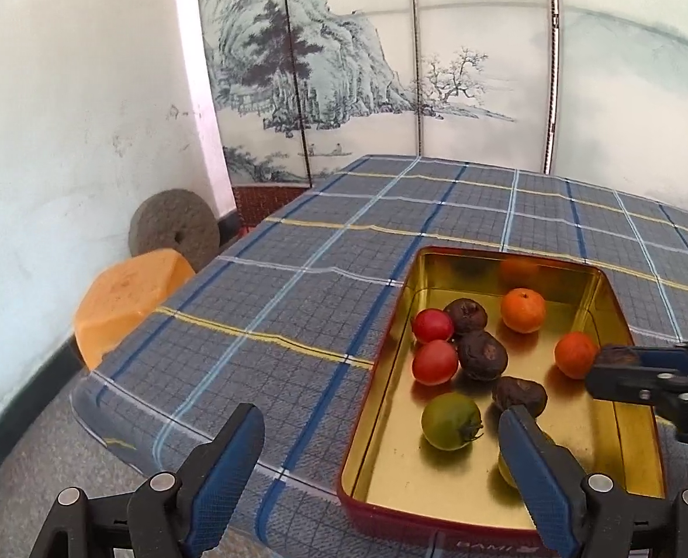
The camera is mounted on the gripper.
the camera and point (x=594, y=39) less than 260mm apart?
(A) Yes
(B) No
B
Report the point-to-point distance between point (x=614, y=390) and point (x=594, y=39).
(A) 1852mm
(B) 6786mm
(C) 968mm
(D) 3545mm
C
depth of point (x=391, y=159)
(A) 744mm
(B) 1484mm
A
